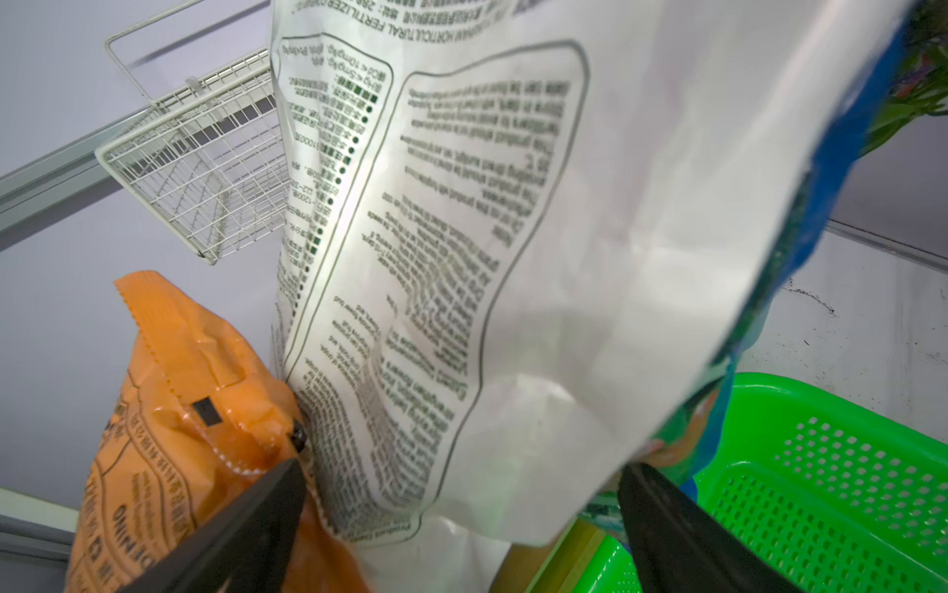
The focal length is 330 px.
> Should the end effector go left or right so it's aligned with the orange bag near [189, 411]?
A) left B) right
A
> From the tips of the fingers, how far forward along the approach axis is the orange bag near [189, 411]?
0.4 in
